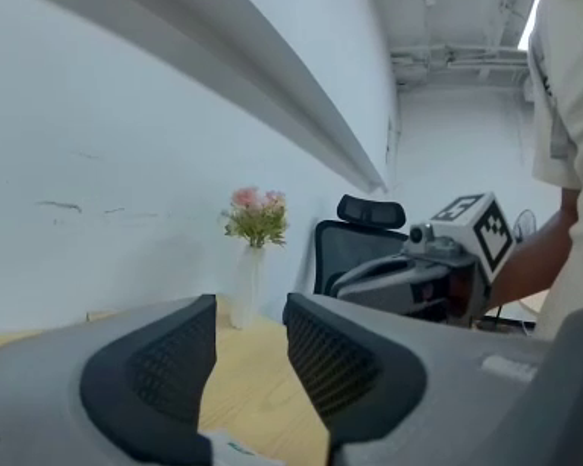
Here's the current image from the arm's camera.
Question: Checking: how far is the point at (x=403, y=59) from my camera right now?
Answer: 2.34 metres, roughly.

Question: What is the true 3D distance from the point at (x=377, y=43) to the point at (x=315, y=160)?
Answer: I'd say 1.46 metres.

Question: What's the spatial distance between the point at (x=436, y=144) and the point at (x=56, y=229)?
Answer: They're about 3.85 metres apart.

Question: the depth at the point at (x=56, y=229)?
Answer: I'd estimate 0.29 metres.

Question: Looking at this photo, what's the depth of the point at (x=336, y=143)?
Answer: About 1.34 metres from the camera.

